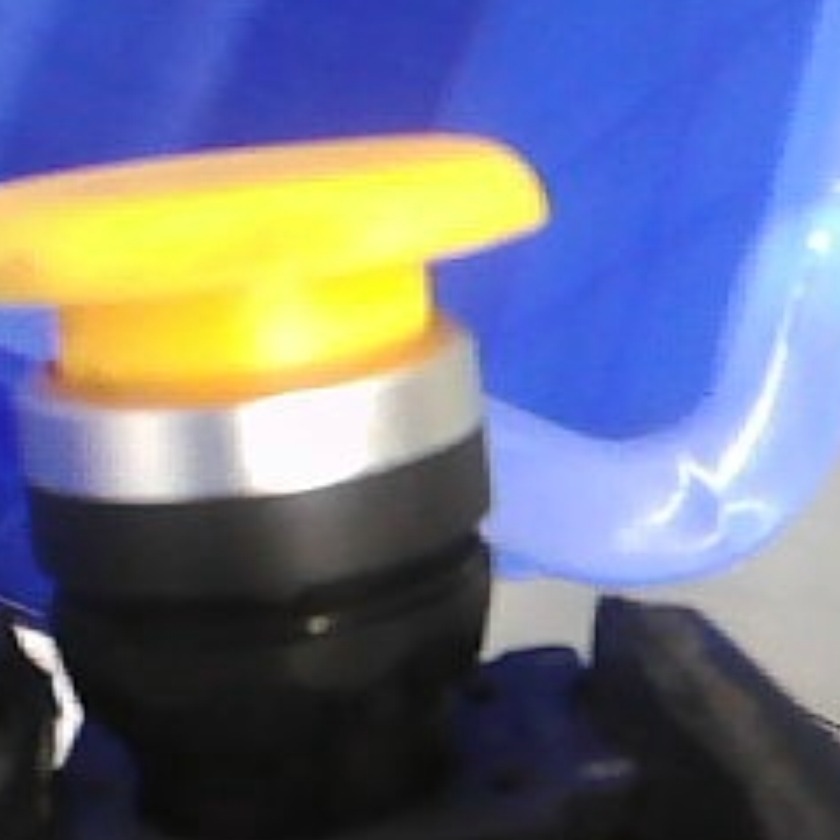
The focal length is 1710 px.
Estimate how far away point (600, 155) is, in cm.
25.4
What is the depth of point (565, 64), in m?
0.29
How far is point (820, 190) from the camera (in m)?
0.19
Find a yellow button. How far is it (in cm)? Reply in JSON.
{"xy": [236, 274], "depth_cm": 9.2}
